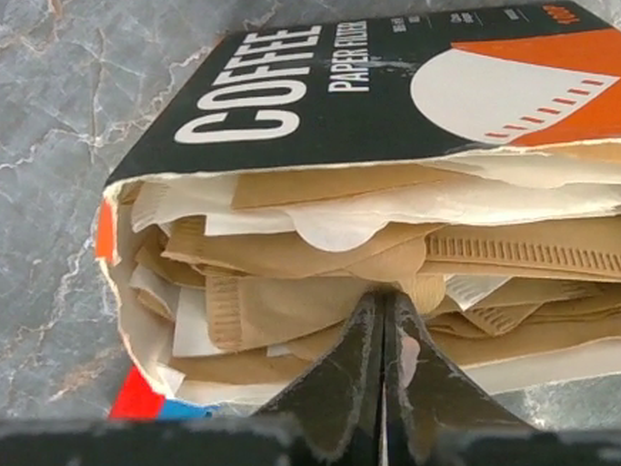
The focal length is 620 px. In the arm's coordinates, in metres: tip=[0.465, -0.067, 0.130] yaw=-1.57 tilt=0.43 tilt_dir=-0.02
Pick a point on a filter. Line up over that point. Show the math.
Filter: pixel (494, 99)
Going straight down, the gripper lands at: (384, 148)
Offset right in the picture: about 0.025 m
Offset up in the picture: about 0.047 m
Picture right, in the arm's axes = (cos(yaw), sin(yaw)) = (cos(-1.57), sin(-1.57)) = (0.001, -1.000)
Picture up, in the arm's axes = (-sin(yaw), cos(yaw)) = (1.000, 0.001)
Move = offset right * picture right + offset up * picture up = 0.025 * (0.001, -1.000) + 0.047 * (1.000, 0.001) = (0.047, -0.025) m
Target = tip + move = (0.465, -0.067) + (0.047, -0.025) = (0.512, -0.092) m
Distance to move = sqrt(0.047^2 + (-0.025)^2) = 0.053 m
Lined up to begin with (within 0.02 m)? 0.053 >= 0.02, so no
